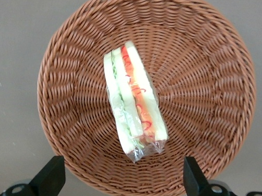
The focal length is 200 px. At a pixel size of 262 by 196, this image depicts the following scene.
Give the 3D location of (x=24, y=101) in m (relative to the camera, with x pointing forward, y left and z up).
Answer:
(0.333, 0.171, -0.005)

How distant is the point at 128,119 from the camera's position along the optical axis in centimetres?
21.4

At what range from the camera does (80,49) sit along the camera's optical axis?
0.296 m

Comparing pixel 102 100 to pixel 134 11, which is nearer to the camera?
pixel 134 11

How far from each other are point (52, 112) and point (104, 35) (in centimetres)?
13.3

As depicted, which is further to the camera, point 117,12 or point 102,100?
point 102,100

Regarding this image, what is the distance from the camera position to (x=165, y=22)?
289 mm

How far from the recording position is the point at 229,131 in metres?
0.280

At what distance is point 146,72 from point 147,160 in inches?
6.08

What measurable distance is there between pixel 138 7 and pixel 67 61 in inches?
4.85

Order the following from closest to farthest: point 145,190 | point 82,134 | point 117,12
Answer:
point 117,12 < point 145,190 < point 82,134

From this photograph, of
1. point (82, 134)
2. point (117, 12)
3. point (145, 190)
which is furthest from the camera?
point (82, 134)

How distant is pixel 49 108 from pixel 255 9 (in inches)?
13.26

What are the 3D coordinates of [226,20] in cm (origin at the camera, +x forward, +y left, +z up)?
(24.8, -12.1, 9.9)

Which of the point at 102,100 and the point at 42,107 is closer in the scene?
the point at 42,107

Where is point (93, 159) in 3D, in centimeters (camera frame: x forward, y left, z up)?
(30.9, 5.6, -9.3)

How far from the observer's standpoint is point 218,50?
276mm

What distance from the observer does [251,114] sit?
0.264m

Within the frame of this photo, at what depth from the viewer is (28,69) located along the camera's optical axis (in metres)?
0.325

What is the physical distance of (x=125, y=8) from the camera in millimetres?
267

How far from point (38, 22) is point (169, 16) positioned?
0.198m

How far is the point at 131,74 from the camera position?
0.801 feet

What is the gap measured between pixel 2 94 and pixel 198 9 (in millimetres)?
320
